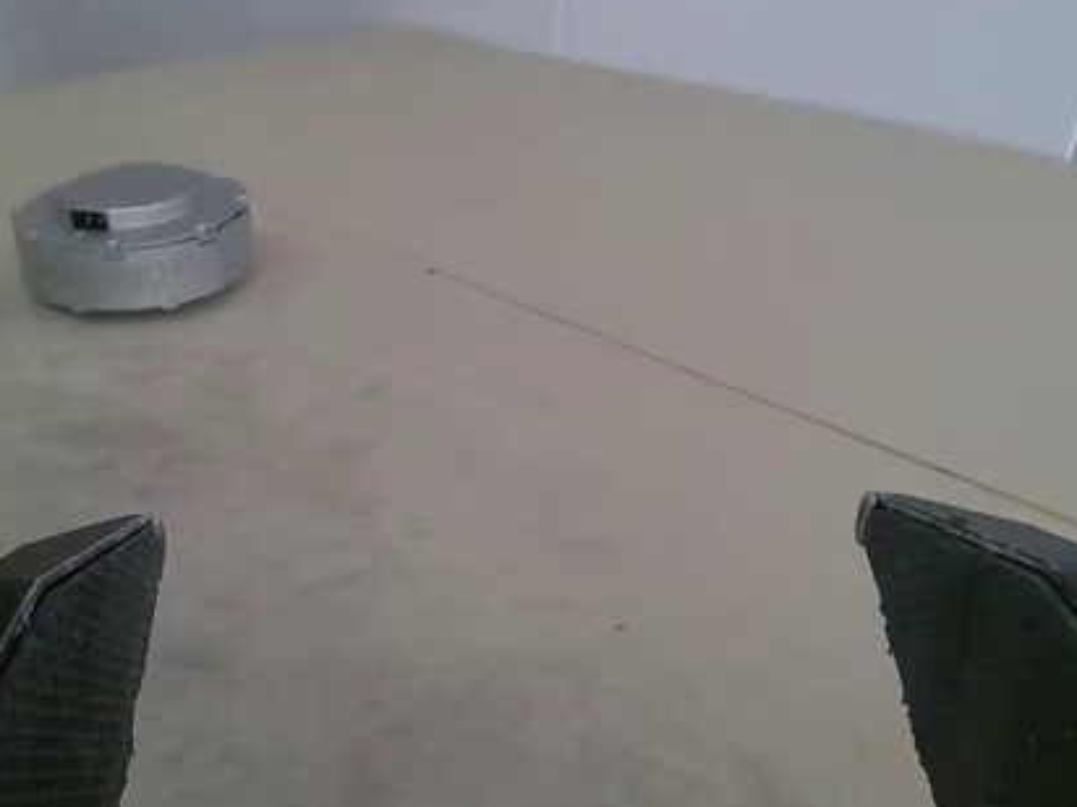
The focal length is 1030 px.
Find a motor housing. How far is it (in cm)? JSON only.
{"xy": [134, 241], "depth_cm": 38.6}
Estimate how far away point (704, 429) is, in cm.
32.8
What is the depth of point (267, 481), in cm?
30.6
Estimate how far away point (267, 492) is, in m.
0.301
